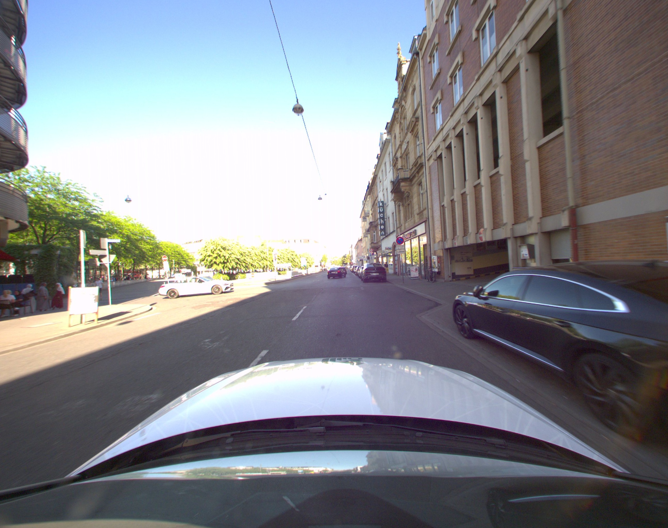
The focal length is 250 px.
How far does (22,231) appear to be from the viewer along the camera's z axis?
1117 centimetres

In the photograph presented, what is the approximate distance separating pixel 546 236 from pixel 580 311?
7.16 meters

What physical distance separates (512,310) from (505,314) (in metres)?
0.16

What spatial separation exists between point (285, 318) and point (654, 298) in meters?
6.95

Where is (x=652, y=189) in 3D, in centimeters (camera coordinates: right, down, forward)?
(641, -147, 510)

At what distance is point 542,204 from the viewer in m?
8.11

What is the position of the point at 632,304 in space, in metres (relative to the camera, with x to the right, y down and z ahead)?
(2.50, 0.36, 2.13)

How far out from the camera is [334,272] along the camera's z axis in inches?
1218

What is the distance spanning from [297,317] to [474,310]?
16.1 ft

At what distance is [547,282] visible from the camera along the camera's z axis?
3056mm

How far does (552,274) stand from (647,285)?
87 cm

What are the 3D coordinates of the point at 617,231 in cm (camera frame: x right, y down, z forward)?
(647, -72, 581)

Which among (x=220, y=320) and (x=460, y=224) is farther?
(x=460, y=224)

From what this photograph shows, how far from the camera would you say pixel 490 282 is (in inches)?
167

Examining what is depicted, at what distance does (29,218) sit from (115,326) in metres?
6.67

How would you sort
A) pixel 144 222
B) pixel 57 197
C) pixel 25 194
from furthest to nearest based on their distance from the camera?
1. pixel 144 222
2. pixel 57 197
3. pixel 25 194

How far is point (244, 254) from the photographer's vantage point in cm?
4998

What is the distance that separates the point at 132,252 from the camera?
41992mm

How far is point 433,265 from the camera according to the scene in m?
17.0

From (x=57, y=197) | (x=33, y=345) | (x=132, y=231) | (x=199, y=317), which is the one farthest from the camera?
(x=132, y=231)

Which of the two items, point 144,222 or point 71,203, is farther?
point 144,222

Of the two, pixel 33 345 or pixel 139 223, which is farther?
pixel 139 223

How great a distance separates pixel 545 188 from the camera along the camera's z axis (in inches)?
314
